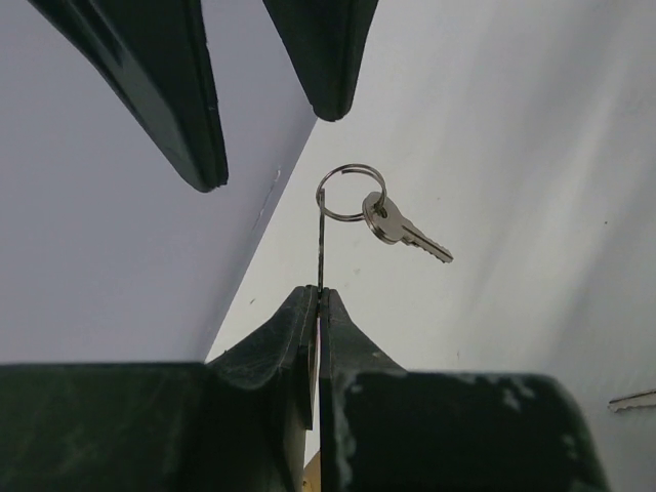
Operator: Tell me the gap between the fingertips and the key near (387, 224). Tell me briefly.
Robot: That's about 1.6 in.
